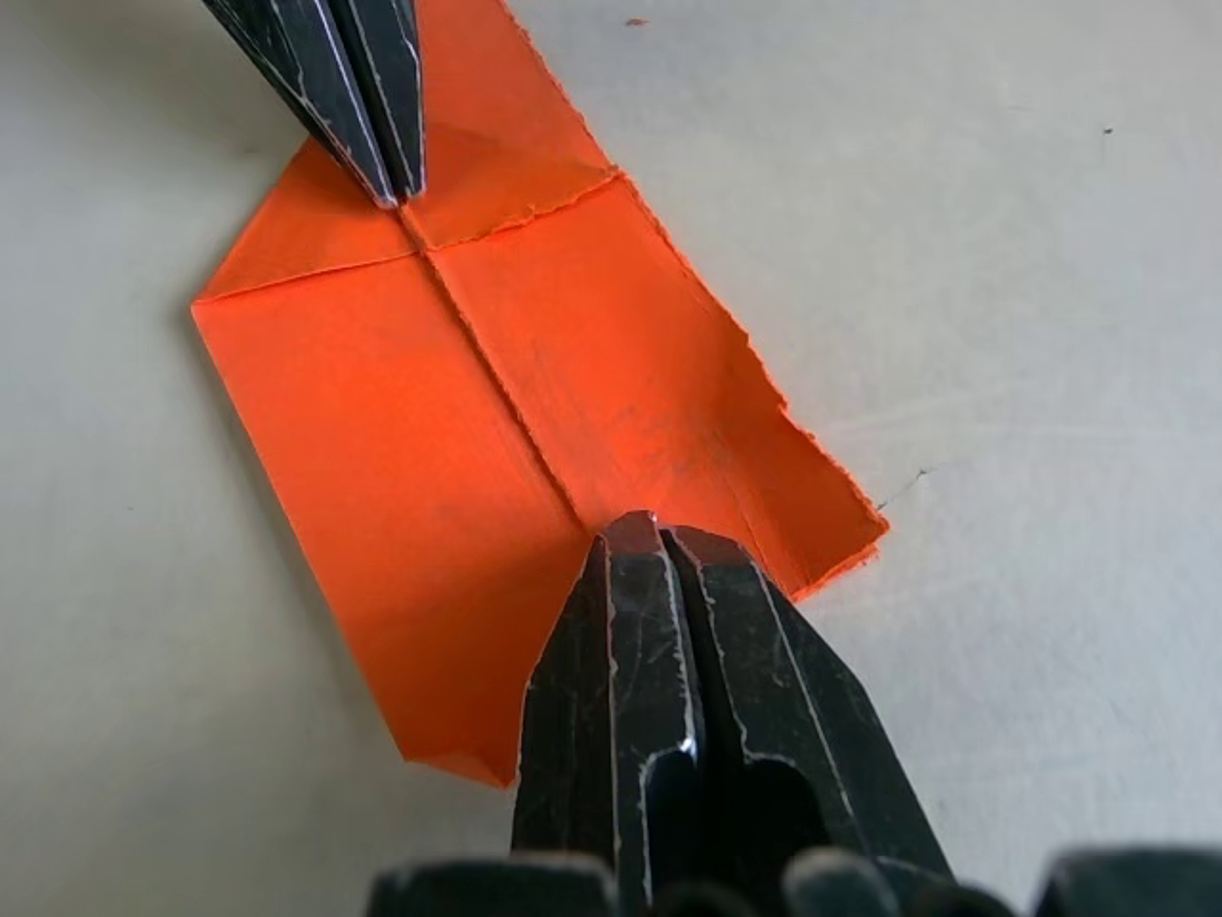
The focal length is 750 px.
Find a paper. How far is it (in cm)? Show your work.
Position in the image: (485, 371)
Edges: (296, 534), (677, 253)
Size in the image = sqrt((677 - 296)^2 + (534 - 253)^2) = 473 px
True size ≈ 7.5 cm
Distance = focal length * true size / size in the image = 750 * 7.5 / 473 = 11.9 cm
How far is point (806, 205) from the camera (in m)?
0.134
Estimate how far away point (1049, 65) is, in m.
0.160
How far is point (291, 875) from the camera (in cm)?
8.8
